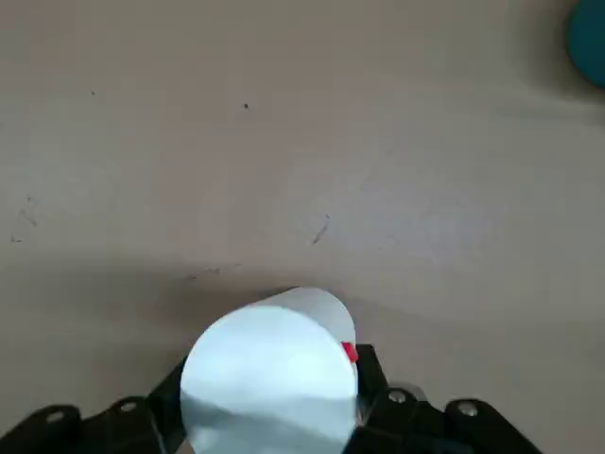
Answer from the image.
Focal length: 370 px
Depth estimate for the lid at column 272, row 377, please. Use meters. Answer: About 0.112 meters.
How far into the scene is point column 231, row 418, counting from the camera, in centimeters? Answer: About 11.2 centimeters.
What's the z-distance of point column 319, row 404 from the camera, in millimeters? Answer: About 110 millimeters.
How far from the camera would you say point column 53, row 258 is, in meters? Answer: About 0.231 meters.
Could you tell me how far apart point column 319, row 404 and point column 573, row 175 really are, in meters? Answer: About 0.233 meters.
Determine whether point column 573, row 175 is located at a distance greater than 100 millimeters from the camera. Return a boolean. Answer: True
